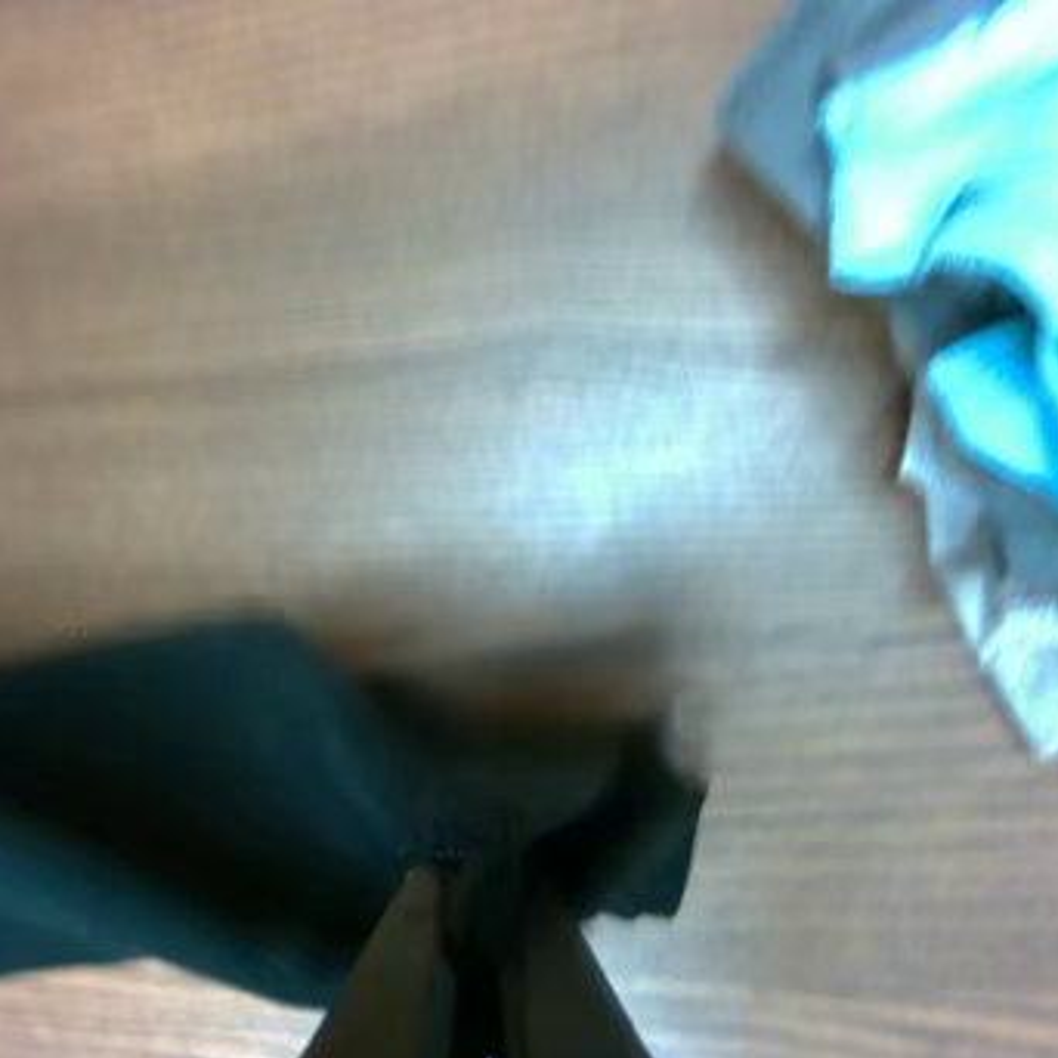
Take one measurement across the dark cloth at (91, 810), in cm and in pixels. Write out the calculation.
Actual size ≈ 11.3 cm
Opposite edges: (86, 649), (97, 959)
Apparent size = √((97 - 86)² + (959 - 649)²) = 310 px
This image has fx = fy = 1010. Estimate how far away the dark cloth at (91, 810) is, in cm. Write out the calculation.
Depth = focal length × actual size / apparent size = 1010 × 11.3 / 310 = 36.8 cm
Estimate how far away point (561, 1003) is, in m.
0.065
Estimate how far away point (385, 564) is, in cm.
35.2
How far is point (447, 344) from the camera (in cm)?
34.9
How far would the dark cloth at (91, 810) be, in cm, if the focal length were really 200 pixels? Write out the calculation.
Depth = focal length × actual size / apparent size = 200 × 11.3 / 310 = 7.3 cm
